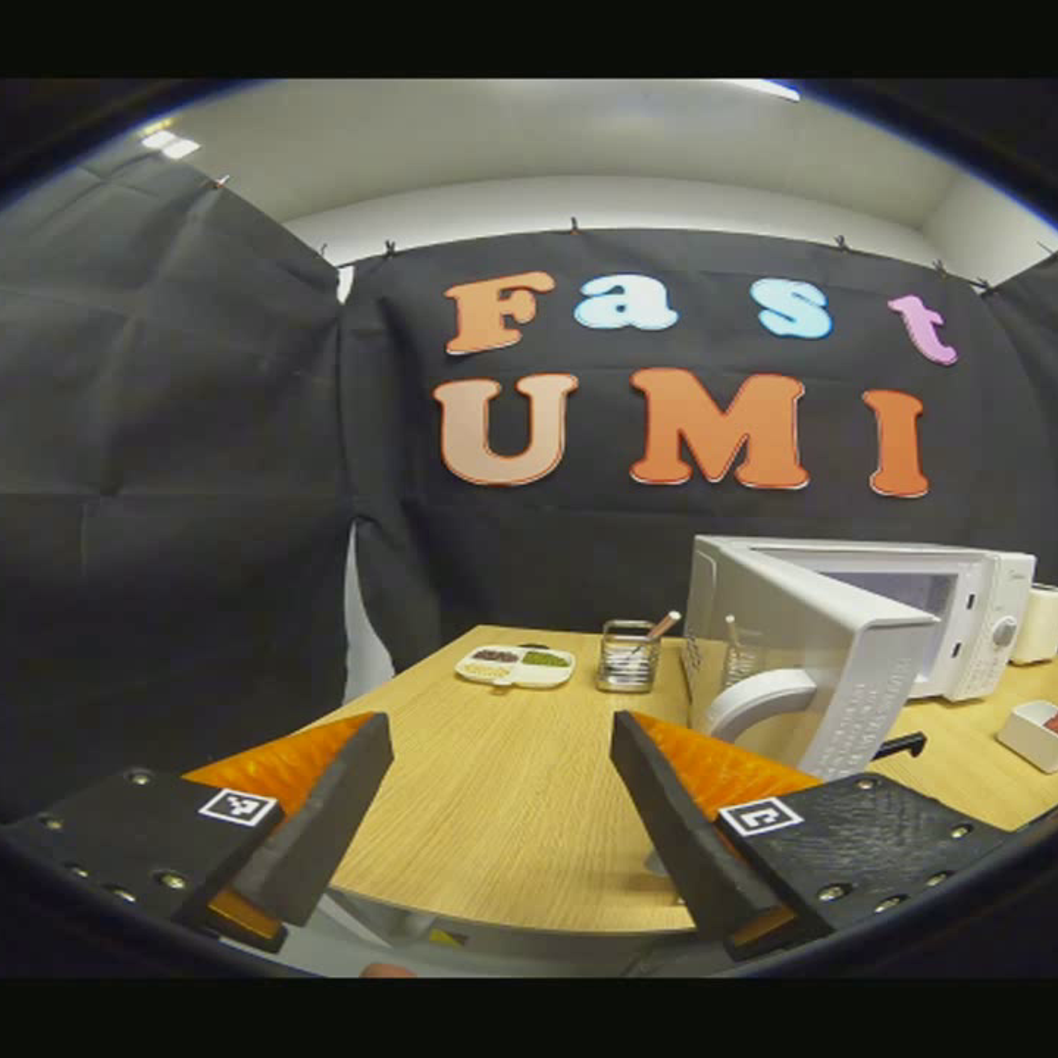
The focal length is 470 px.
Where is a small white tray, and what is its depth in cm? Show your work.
Pixel: (490, 670)
Endpoints: (457, 663), (573, 669)
Size in pixels = √((573 - 457)² + (669 - 663)²) = 116 px
Real size ≈ 16.9 cm
Depth = focal length · real size / size in pixels = 470 · 16.9 / 116 = 68.5 cm
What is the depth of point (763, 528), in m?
0.865
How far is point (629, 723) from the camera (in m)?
0.139
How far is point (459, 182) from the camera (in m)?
1.343
